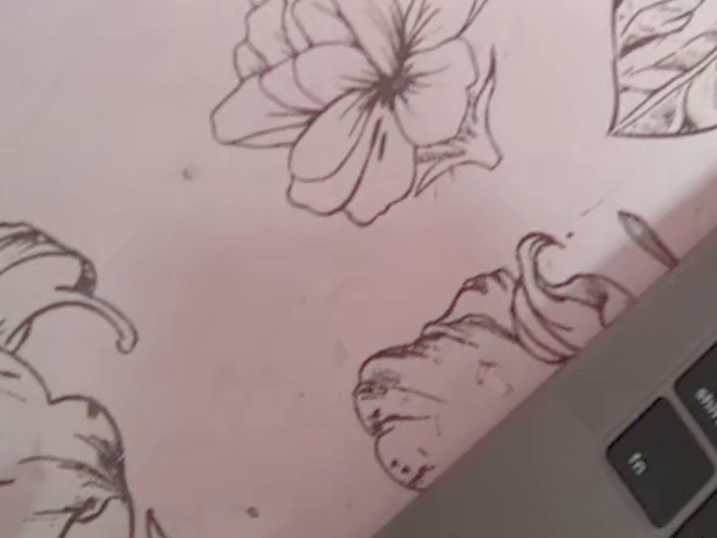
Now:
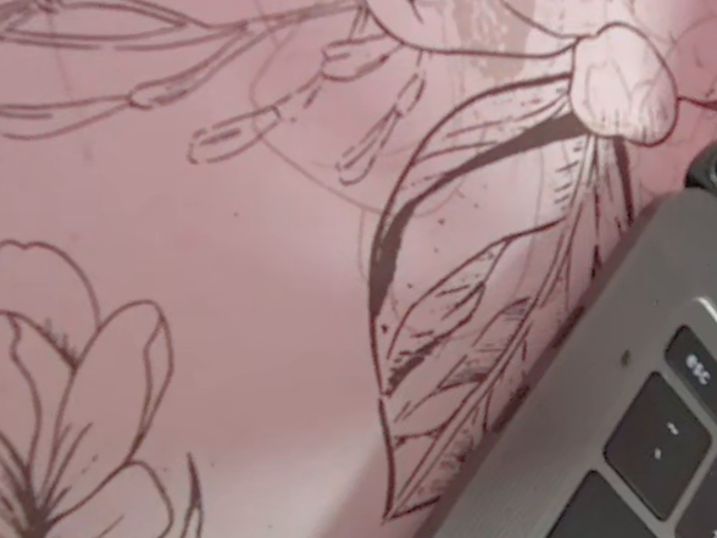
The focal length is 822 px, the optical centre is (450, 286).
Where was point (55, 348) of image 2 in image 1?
out of view
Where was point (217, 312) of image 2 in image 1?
out of view
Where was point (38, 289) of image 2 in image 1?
out of view
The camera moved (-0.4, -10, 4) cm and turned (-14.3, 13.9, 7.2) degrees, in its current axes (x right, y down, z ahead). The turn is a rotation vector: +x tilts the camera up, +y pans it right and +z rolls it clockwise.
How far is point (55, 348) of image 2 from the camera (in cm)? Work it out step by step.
Match in image 1: out of view, so can't triangulate
Depth by eye ≈ 9.6 cm
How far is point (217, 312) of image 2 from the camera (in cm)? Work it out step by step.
Match in image 1: out of view, so can't triangulate
Depth by eye ≈ 10.4 cm
